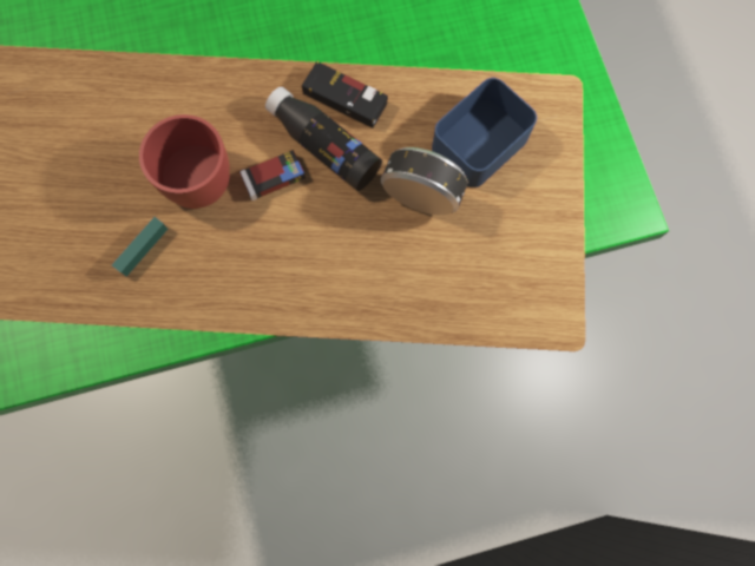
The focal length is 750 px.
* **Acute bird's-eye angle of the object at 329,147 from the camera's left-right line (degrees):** 41°
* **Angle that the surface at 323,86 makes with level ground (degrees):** 0°
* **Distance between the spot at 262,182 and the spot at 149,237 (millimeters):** 131 mm
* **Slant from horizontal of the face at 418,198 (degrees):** 90°
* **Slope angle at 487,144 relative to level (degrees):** 0°
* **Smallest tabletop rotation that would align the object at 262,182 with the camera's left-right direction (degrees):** 24°
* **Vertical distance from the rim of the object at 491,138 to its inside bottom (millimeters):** 47 mm
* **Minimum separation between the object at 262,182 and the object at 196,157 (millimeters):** 10 mm
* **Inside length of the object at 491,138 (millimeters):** 92 mm
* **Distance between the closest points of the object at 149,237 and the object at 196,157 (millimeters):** 23 mm
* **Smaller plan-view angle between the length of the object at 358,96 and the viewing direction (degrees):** 63°
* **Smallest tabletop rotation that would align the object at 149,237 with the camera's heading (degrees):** 36°
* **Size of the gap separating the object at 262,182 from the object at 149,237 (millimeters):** 94 mm
